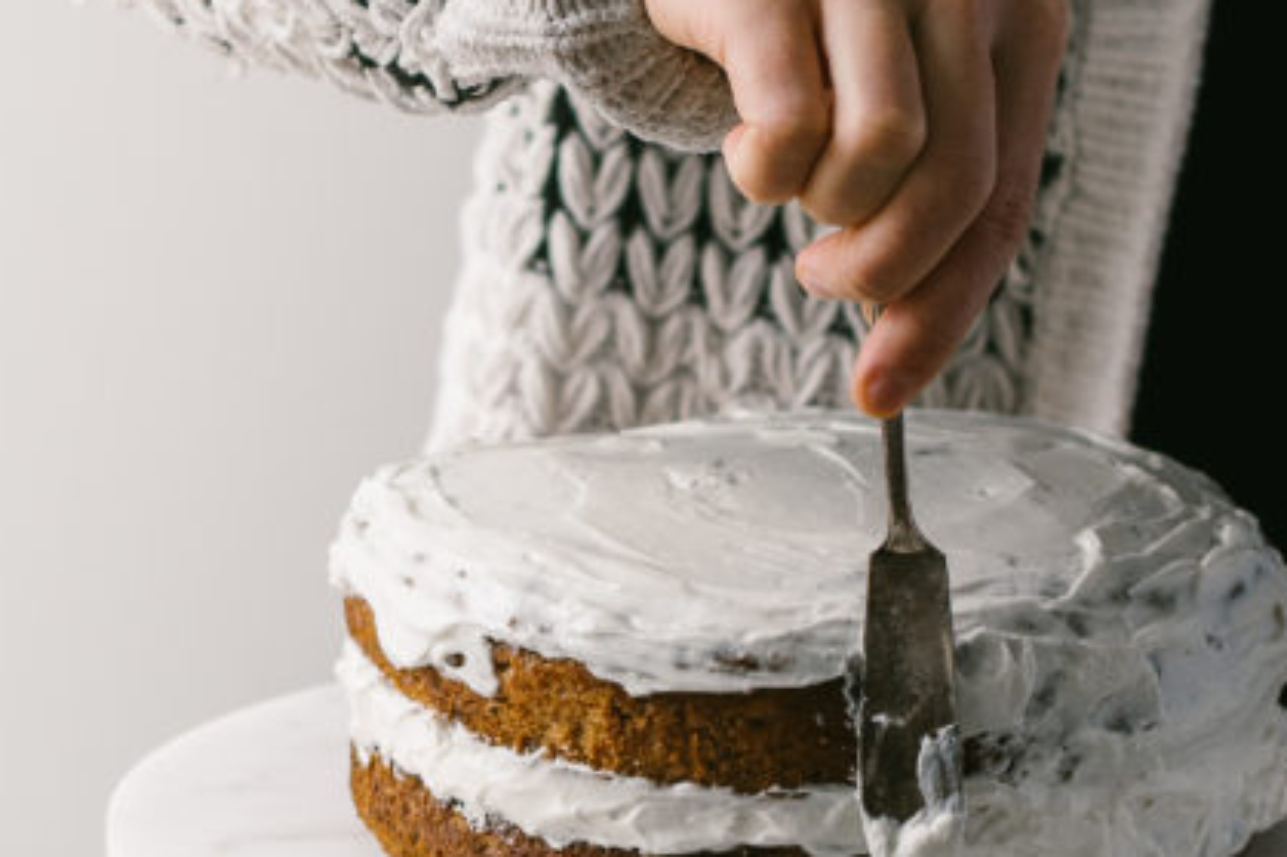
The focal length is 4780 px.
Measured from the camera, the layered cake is 99.9 centimeters away.
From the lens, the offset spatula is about 99.0 centimeters away.
